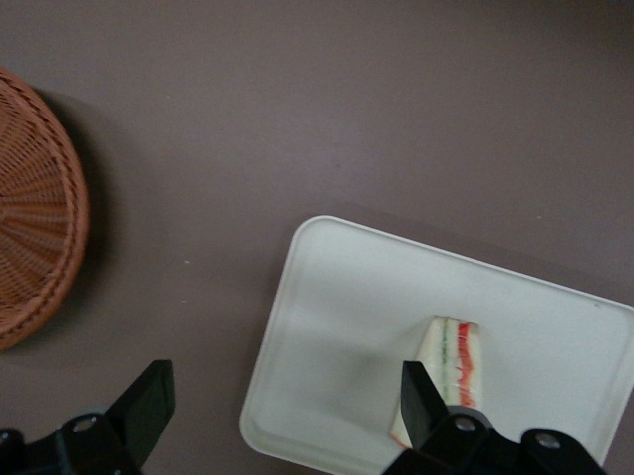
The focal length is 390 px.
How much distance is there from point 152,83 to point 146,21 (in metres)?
0.062

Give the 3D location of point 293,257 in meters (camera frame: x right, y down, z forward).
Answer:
(-0.024, 0.021, 0.404)

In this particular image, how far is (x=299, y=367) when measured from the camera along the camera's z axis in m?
0.413

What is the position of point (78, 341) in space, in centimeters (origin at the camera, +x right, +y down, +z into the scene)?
(-26.1, 11.4, 42.1)

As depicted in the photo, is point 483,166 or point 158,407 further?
point 483,166

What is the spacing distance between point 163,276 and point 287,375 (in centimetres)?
17.0

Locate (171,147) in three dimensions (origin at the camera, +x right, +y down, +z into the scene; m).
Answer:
(-0.151, -0.093, 0.403)

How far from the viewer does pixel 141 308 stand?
416 mm

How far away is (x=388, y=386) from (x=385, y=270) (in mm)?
126

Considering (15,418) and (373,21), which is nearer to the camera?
(373,21)

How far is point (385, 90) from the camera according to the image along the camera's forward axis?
0.391 metres

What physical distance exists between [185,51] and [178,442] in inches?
16.55

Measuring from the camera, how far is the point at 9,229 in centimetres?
39.8

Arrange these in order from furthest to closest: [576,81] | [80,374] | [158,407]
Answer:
[80,374] → [576,81] → [158,407]

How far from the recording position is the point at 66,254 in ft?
1.164

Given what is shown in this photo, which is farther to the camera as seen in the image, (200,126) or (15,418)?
(15,418)

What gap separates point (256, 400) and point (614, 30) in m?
0.521

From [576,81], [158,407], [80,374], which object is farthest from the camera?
[80,374]

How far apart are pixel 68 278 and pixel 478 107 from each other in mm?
430

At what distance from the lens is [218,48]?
395 millimetres

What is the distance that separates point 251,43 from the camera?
393 mm

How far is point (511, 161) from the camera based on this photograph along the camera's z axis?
0.390 metres

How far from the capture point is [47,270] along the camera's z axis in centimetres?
40.2
